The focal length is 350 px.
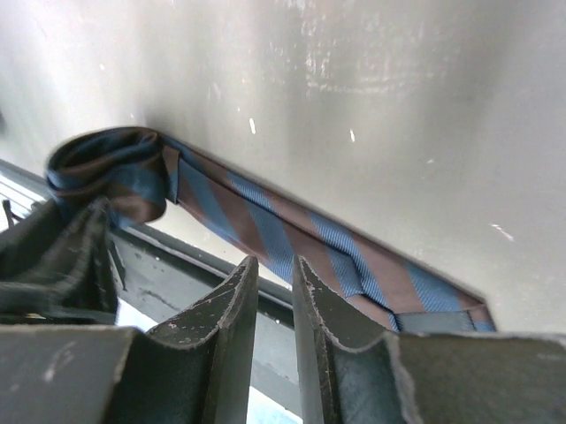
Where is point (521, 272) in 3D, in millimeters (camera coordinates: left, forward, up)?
(-104, 150, -25)

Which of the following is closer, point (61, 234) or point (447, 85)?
point (447, 85)

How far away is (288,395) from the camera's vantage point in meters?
0.317

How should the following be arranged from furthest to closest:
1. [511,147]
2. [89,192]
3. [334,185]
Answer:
1. [89,192]
2. [334,185]
3. [511,147]

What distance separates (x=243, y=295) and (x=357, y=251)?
0.107 m

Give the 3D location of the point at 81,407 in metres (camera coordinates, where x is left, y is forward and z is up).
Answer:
(0.017, 0.029, -0.016)

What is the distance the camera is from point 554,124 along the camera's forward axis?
0.120 metres

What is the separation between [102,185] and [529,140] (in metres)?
0.223

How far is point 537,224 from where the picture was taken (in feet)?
0.451

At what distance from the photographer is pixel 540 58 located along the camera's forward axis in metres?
0.114

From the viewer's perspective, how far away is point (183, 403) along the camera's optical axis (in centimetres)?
5.0

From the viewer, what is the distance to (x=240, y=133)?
207 millimetres

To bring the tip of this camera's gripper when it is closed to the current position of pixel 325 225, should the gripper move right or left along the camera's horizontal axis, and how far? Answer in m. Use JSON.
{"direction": "right", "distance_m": 0.028}

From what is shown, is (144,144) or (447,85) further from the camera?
(144,144)

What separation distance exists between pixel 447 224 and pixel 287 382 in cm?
21.9

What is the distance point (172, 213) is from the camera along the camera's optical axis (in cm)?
29.6

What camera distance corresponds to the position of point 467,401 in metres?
0.030

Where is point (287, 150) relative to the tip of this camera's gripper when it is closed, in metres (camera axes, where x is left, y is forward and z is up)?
(-0.006, 0.044, 0.056)

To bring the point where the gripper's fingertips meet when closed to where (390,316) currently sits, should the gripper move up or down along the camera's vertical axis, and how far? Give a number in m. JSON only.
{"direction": "down", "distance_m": 0.039}

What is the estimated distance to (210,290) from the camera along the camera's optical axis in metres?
0.319

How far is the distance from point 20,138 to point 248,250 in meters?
0.362

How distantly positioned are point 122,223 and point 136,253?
5.66 inches

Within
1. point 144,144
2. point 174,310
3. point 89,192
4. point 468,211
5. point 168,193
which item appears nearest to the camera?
point 468,211

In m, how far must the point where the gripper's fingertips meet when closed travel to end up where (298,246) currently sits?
0.062

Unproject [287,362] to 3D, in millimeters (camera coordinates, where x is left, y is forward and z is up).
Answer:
(-4, 294, -126)

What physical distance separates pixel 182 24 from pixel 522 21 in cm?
16.4
